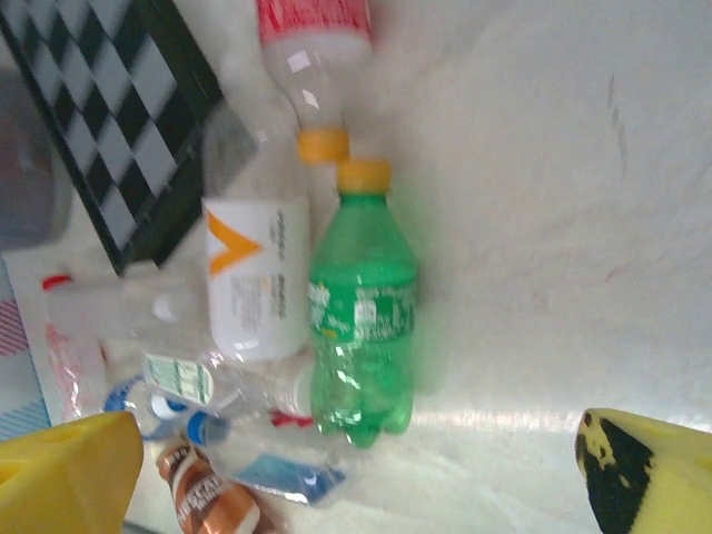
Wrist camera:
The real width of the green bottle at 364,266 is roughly 5.6 cm.
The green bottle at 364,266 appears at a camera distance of 22.4 cm.
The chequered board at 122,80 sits 33.4 cm from the camera.
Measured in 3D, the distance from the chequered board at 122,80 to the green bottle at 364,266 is 25.8 cm.
